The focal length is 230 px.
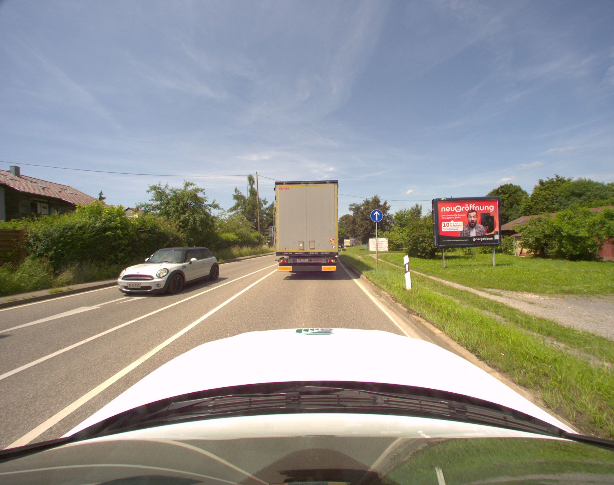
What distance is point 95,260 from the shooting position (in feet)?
33.1

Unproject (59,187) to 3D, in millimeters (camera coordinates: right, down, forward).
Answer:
(-32519, -6776, 29657)

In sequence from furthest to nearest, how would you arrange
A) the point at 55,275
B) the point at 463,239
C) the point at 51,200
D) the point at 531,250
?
the point at 51,200
the point at 531,250
the point at 463,239
the point at 55,275

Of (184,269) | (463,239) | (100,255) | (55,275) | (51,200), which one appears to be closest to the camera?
(184,269)

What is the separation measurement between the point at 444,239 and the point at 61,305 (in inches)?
630

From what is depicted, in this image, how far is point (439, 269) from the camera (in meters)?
12.9

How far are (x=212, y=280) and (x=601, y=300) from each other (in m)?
13.0

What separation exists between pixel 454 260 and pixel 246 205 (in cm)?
3302

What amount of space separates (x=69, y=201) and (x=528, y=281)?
40.3 metres

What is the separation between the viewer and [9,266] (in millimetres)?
7700

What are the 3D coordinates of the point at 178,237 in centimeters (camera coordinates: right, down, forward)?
(-878, -22, 1517)

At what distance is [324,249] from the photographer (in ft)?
30.3

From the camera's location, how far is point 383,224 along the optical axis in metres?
35.3

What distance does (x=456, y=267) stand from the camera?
43.2 feet

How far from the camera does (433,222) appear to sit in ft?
44.2

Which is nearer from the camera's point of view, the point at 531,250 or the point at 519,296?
the point at 519,296

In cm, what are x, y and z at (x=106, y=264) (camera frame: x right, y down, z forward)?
(-918, 103, 1027)

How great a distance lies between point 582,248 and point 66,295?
2486 centimetres

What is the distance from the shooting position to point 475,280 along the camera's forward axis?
9.68 meters

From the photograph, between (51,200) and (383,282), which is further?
(51,200)

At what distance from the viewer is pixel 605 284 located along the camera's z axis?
841 centimetres

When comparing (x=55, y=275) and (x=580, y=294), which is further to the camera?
(x=55, y=275)

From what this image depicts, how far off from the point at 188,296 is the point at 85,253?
6570mm
